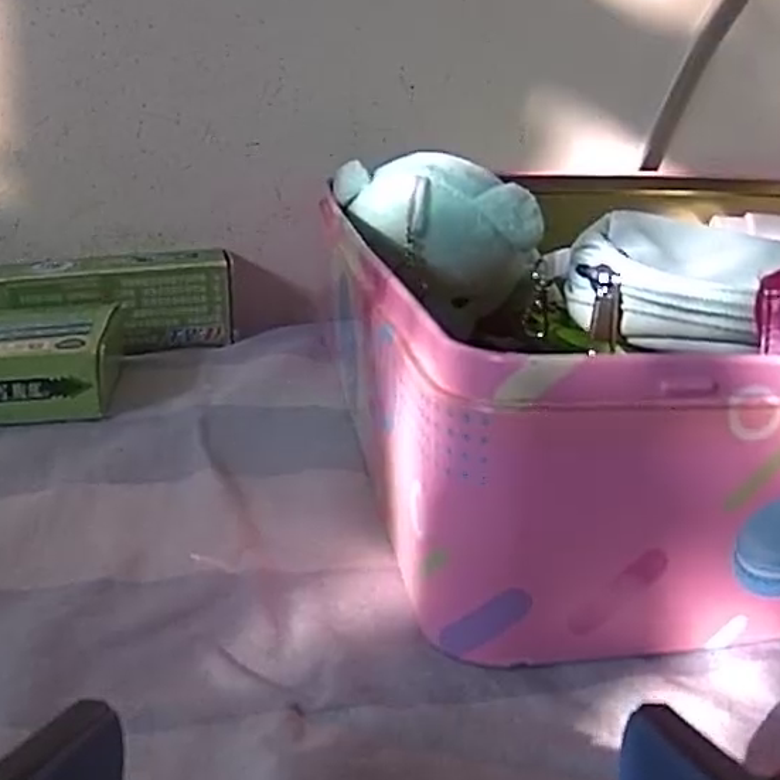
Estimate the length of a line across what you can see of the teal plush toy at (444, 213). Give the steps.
Actual size ≈ 6.7 cm
Endpoints: (391, 160), (517, 286)
Size in the image = √((517 − 391)² + (286 − 160)²) = 178 px
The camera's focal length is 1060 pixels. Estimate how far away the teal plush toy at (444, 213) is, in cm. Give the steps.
Distance = focal length × actual size ÷ size in the image = 1060 × 6.7 ÷ 178 = 39.9 cm
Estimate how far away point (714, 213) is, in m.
0.505
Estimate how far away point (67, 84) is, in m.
0.436
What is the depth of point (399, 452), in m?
0.260
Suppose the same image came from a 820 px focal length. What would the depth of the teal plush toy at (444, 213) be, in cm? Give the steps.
Distance = focal length × actual size ÷ size in the image = 820 × 6.7 ÷ 178 = 30.9 cm
